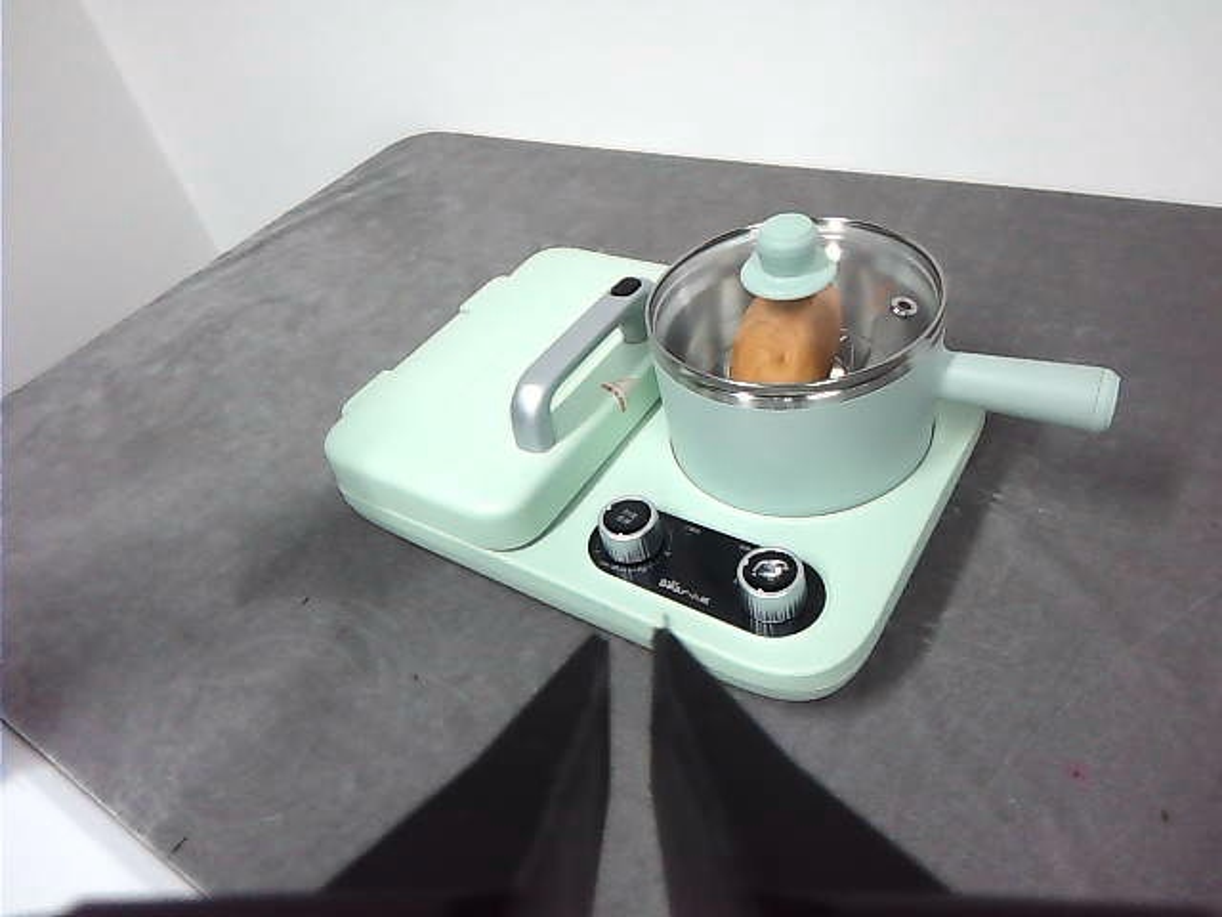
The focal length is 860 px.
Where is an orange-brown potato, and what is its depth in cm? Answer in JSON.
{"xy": [787, 342], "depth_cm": 44.9}
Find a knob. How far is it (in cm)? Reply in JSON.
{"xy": [631, 524], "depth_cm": 45.8}
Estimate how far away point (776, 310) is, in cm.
45.3
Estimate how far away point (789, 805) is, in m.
0.078
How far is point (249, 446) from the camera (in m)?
0.700
